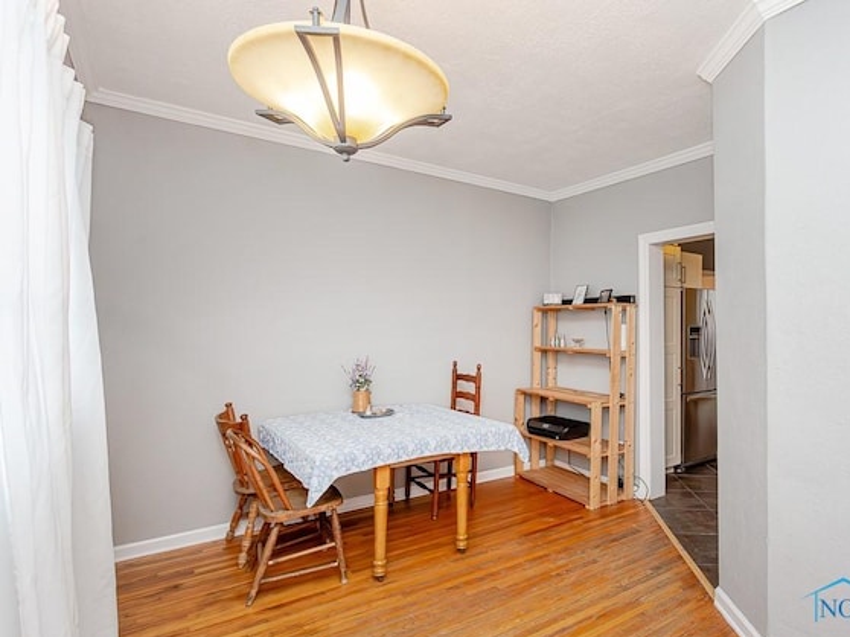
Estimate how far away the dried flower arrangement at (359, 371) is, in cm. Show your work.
Edges: (359, 357), (359, 390)
Real span ≈ 24.2 cm
Span in pixels = 390 − 357 = 33 px
Focal length ≈ 490 px
Depth = focal length × real span / span in pixels = 490 × 24.2 / 33 = 359.3 cm
